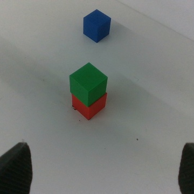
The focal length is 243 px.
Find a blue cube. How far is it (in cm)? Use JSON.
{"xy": [97, 25], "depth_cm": 57.8}
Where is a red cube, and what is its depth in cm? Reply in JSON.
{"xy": [91, 111], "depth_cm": 48.2}
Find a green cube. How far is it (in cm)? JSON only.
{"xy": [88, 82], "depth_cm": 42.7}
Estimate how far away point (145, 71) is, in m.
0.579
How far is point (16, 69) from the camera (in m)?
0.558
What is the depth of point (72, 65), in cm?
57.5
